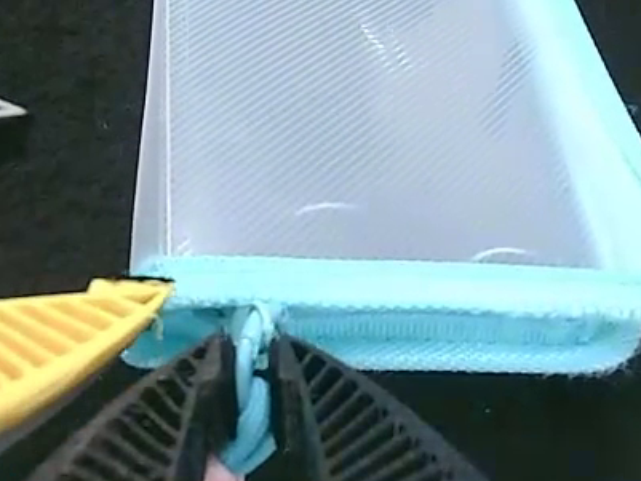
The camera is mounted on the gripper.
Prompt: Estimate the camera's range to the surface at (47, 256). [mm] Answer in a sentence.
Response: The distance between the lens and the surface at (47, 256) is 213 millimeters.

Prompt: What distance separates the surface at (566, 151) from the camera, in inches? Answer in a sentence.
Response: The depth of the surface at (566, 151) is 8.9 inches.

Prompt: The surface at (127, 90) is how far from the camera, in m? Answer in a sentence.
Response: The camera is separated from the surface at (127, 90) by 0.237 meters.

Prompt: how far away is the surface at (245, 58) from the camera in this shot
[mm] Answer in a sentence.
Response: The z-distance from the camera to the surface at (245, 58) is 239 millimeters.

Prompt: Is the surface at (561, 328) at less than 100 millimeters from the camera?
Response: nope

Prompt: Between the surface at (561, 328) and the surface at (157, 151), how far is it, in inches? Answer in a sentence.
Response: distance from the surface at (157, 151) to the surface at (561, 328) is roughly 5.0 inches

